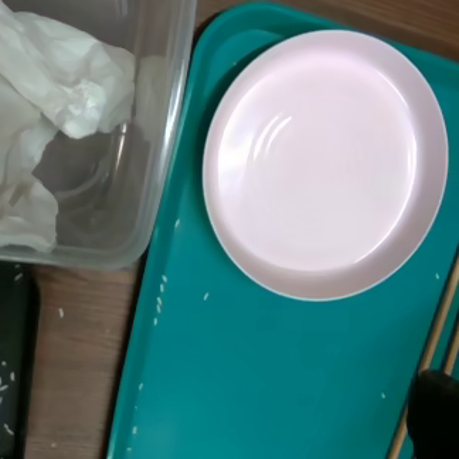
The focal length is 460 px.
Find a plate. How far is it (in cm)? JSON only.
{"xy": [326, 155], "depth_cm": 33.2}
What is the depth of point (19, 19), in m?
0.241
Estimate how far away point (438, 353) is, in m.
0.390
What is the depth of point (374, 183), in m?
0.343
